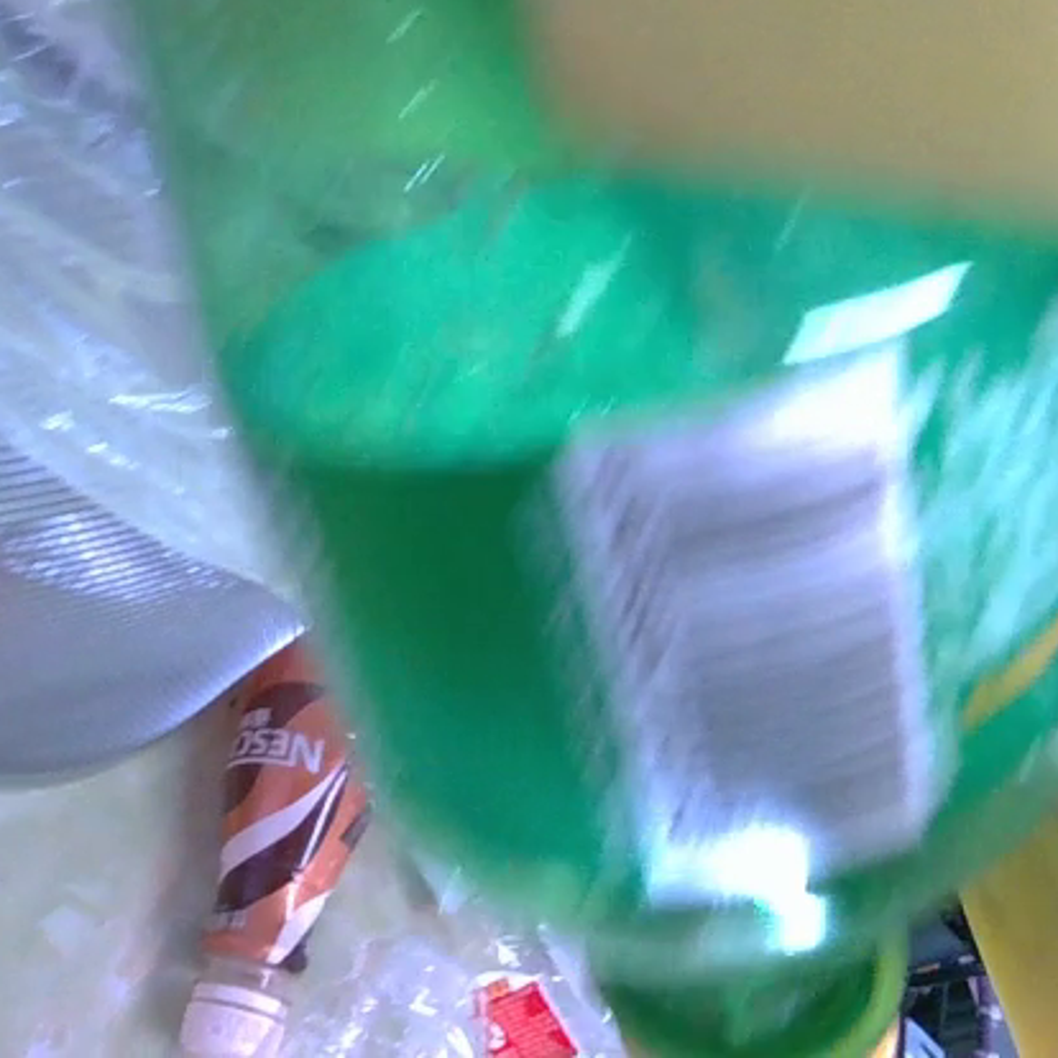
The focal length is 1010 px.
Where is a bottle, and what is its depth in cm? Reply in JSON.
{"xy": [297, 801], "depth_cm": 35.0}
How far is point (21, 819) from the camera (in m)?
0.341
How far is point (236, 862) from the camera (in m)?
0.344
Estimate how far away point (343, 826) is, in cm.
35.6
